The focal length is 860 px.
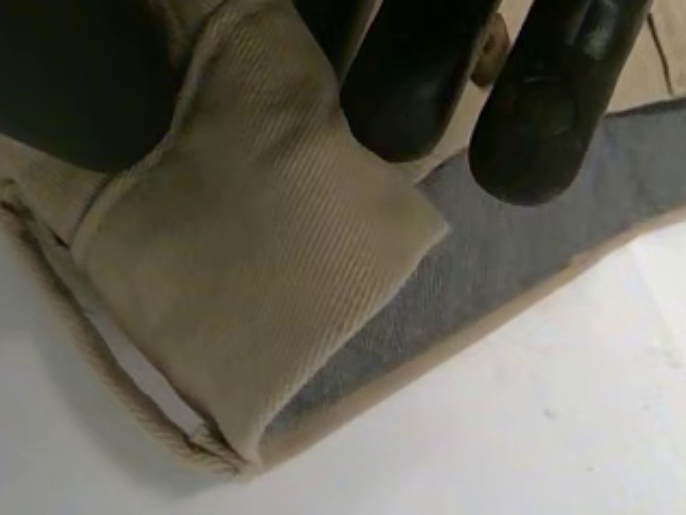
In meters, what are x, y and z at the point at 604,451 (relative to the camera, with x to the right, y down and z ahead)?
(0.058, 0.043, 0.202)

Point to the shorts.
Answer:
(249, 208)

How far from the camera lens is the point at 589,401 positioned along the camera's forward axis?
203 mm

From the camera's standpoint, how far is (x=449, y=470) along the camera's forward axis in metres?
0.176

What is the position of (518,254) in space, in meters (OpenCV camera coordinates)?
(0.041, -0.001, 0.206)

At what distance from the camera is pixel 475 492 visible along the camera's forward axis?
17.9 centimetres

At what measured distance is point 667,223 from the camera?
243 mm

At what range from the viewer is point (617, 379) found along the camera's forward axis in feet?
0.692

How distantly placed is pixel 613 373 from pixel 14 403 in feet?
0.454

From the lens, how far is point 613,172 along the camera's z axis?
0.238 metres

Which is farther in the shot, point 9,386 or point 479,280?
point 479,280

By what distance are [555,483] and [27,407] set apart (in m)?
0.112

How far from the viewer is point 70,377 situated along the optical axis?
141 mm

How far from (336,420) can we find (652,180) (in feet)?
0.425

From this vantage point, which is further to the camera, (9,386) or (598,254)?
(598,254)

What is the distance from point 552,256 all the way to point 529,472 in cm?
5.3

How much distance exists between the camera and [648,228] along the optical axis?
0.238 m
